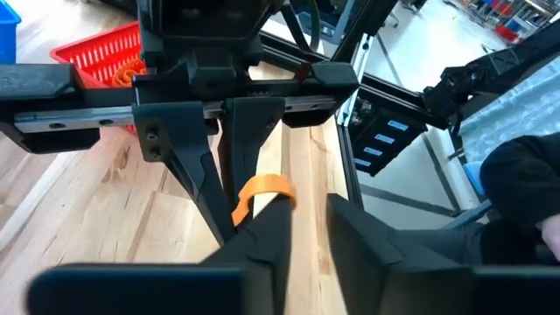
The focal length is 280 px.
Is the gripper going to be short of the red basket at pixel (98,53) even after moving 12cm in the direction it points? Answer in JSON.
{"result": true}
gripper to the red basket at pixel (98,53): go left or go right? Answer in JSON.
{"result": "left"}
